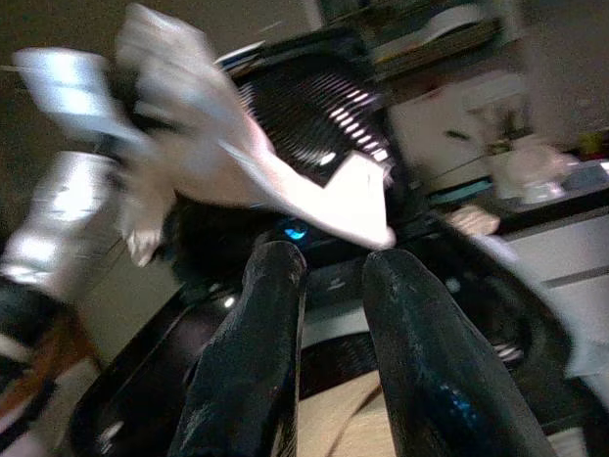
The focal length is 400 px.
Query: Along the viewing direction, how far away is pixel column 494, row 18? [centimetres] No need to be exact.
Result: 98
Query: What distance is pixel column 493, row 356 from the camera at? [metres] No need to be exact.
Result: 0.06
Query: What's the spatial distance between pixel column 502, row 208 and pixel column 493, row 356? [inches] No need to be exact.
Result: 34
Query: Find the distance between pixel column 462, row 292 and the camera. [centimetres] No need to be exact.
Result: 44
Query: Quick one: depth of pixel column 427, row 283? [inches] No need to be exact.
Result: 3
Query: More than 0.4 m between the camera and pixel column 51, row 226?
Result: No.
